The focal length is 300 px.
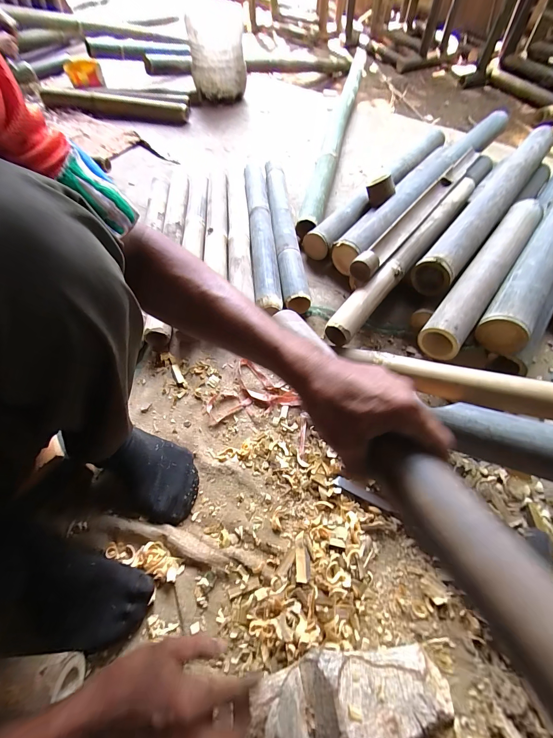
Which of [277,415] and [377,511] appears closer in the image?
[377,511]

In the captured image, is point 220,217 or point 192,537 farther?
point 220,217

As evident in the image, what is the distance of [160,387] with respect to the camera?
62.1cm

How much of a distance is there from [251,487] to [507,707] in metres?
0.413

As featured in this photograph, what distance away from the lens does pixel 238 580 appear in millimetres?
451

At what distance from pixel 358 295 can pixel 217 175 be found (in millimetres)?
730

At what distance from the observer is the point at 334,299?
0.747m

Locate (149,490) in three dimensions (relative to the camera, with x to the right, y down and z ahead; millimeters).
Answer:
(-204, 196, 487)

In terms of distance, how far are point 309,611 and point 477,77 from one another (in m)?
2.805

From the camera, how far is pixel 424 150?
3.319ft

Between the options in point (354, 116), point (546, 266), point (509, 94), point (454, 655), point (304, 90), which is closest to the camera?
point (454, 655)

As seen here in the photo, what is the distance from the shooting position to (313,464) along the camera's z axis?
533 mm

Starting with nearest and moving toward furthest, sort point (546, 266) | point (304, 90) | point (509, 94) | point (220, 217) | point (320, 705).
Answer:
1. point (320, 705)
2. point (546, 266)
3. point (220, 217)
4. point (304, 90)
5. point (509, 94)

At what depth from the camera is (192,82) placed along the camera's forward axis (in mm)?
1296

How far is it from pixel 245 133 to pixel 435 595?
149.8 cm

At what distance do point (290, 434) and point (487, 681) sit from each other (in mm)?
409

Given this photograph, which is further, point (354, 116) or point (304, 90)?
point (304, 90)

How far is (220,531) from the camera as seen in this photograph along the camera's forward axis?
0.487m

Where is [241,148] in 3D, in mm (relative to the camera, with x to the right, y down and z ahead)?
(-133, -830, 1143)

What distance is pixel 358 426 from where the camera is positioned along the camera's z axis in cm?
25.4

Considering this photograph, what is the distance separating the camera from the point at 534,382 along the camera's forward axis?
0.444m

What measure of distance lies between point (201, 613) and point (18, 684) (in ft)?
0.684

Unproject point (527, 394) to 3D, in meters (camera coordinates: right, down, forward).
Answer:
(0.363, 0.037, 0.439)
